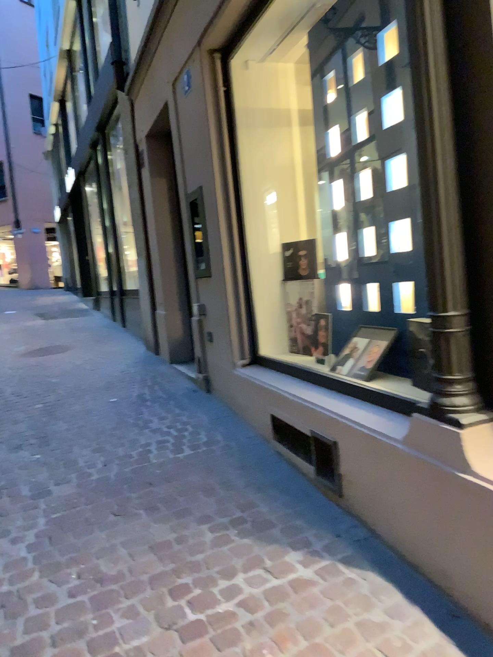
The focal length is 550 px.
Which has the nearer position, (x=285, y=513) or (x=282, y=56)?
(x=285, y=513)

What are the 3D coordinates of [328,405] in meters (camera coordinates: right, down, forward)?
(0.37, 0.38, 2.45)

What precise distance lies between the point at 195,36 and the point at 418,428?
120 inches

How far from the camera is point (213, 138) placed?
3.62m

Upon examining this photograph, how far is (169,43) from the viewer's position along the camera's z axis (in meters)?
4.26

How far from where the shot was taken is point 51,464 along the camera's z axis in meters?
3.20

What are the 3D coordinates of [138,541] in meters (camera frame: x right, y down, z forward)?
(-0.44, 0.92, 2.28)

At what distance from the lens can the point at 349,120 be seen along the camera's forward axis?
2.83 m

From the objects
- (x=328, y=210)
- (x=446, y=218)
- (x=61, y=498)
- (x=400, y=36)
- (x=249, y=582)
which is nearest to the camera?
(x=446, y=218)

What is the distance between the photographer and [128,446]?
3.36 m

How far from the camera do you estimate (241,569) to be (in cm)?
201

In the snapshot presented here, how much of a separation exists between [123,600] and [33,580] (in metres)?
0.43

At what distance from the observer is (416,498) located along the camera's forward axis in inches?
72.1

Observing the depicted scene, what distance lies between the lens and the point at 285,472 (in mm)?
2793

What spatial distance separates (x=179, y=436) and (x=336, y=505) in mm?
1346

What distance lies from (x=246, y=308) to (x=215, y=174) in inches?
36.0

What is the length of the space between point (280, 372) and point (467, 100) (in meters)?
1.94

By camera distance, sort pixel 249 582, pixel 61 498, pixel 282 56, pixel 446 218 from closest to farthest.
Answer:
pixel 446 218 → pixel 249 582 → pixel 61 498 → pixel 282 56

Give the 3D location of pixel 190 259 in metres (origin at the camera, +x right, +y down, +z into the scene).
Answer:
(-0.44, -0.50, 4.39)

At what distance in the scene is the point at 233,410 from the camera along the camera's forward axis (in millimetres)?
3770

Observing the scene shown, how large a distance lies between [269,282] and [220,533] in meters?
1.84

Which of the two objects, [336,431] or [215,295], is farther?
[215,295]

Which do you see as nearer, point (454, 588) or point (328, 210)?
point (454, 588)
